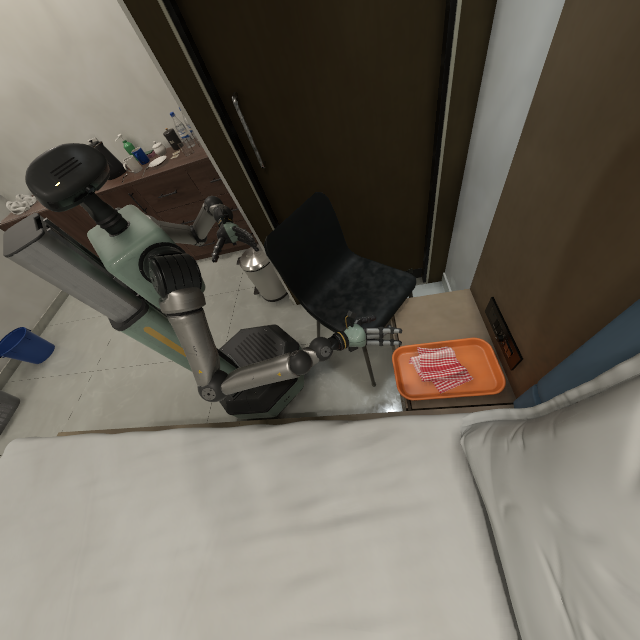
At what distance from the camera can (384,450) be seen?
0.710 metres

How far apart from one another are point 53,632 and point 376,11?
197.7 cm

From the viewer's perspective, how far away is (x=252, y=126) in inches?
39.70

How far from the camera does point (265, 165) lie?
110.1 centimetres

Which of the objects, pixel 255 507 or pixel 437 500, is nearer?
pixel 437 500

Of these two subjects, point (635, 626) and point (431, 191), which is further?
point (431, 191)

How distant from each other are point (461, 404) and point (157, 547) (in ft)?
3.415

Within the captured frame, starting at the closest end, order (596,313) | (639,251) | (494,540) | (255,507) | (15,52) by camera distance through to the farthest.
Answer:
(639,251) → (596,313) → (494,540) → (255,507) → (15,52)

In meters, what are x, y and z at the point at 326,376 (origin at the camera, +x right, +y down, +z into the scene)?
(0.039, 0.338, 1.521)

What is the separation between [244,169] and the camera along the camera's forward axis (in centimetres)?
108.9

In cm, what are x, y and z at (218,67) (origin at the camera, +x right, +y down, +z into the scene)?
(-34.6, -86.1, 86.8)

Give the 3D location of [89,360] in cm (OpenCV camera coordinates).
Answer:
(-196.5, 34.5, 216.9)

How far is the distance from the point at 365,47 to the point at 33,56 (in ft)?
7.692

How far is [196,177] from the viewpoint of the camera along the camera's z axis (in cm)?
185.6

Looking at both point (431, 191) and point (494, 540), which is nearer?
point (494, 540)

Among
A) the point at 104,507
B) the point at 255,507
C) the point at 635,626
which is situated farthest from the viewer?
the point at 104,507

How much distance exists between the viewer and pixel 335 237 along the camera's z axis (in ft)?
4.152

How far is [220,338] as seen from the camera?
6.268 ft

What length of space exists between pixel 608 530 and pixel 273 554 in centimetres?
67.3

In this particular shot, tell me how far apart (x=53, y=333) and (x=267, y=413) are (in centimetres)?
268.5

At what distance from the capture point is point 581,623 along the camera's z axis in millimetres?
345

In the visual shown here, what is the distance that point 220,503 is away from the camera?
2.439ft

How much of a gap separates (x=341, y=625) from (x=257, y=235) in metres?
1.441
